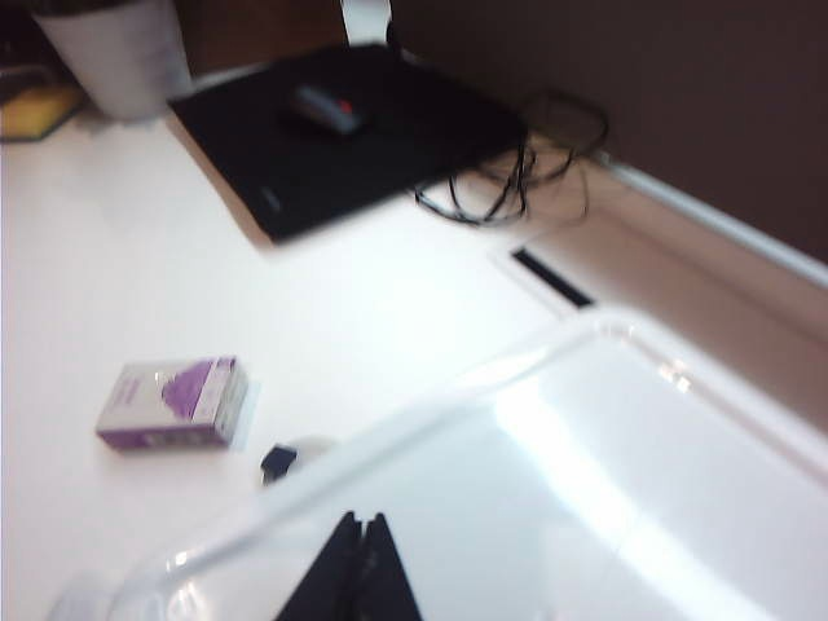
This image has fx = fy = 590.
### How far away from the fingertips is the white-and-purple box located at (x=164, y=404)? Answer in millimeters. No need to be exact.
The white-and-purple box sits 302 millimetres from the gripper's fingertips.

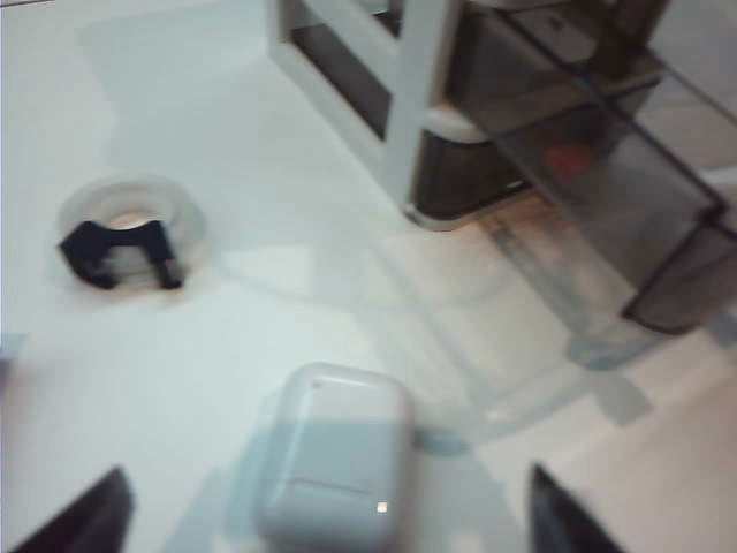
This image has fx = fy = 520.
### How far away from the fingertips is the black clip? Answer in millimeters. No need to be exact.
The black clip sits 143 millimetres from the gripper's fingertips.

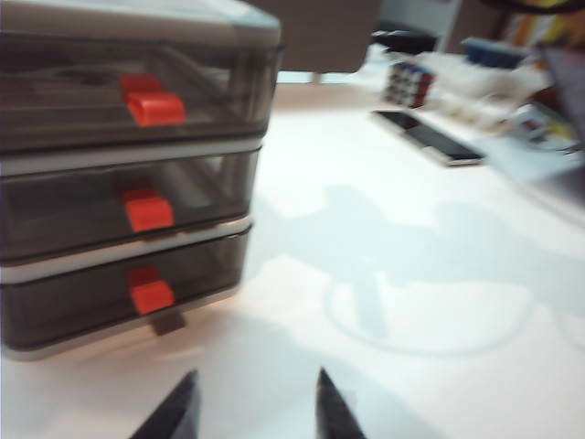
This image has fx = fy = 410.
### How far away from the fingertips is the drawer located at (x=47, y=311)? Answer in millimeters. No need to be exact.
The drawer located at (x=47, y=311) sits 140 millimetres from the gripper's fingertips.

